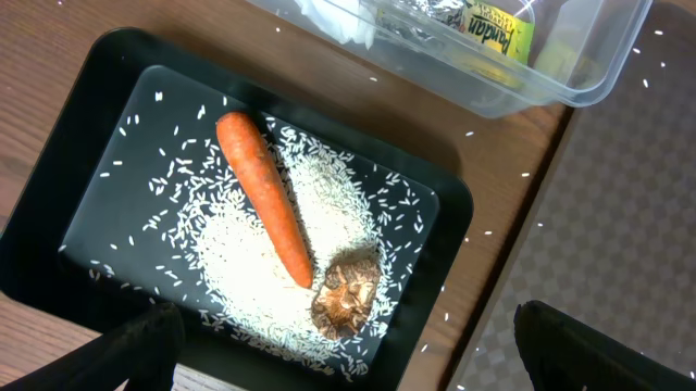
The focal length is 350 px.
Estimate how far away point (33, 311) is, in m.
0.26
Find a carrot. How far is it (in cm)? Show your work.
Location: (243, 146)
Opposite edges: (226, 114), (311, 284)
Apparent span = sqrt((311 - 226)^2 + (284 - 114)^2) = 190 px
Real span ≈ 13.3 cm
Depth = focal length * real span / apparent span = 350 * 13.3 / 190 = 24.5 cm
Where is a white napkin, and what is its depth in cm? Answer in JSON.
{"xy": [346, 27], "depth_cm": 24.4}
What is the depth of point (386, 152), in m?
0.26
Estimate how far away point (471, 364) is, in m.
0.28
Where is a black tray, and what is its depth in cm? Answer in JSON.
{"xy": [134, 64], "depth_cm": 25.0}
